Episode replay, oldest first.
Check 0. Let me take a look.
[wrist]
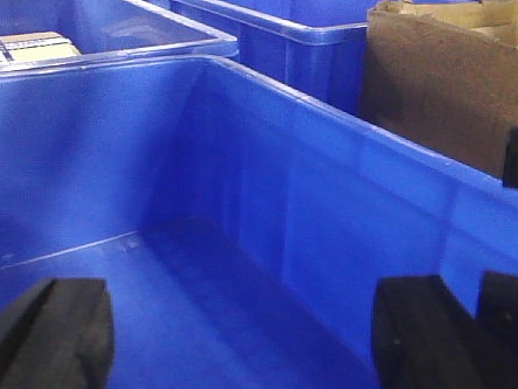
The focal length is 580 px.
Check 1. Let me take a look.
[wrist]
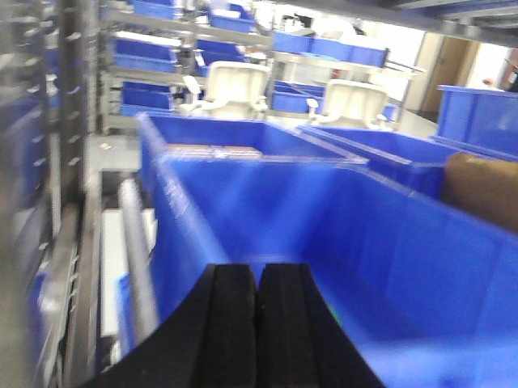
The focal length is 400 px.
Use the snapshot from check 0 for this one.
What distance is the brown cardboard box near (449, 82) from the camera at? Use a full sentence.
The brown cardboard box near (449, 82) has a depth from the camera of 51.6 centimeters.
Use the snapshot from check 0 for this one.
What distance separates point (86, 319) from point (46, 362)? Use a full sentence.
The Euclidean distance from point (86, 319) to point (46, 362) measures 1.1 centimeters.
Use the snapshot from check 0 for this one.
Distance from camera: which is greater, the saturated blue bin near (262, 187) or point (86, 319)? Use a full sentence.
For the saturated blue bin near (262, 187) versus point (86, 319), the deeper object is the saturated blue bin near (262, 187).
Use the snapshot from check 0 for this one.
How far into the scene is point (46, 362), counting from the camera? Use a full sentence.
Point (46, 362) sits 8.7 centimeters from the camera.
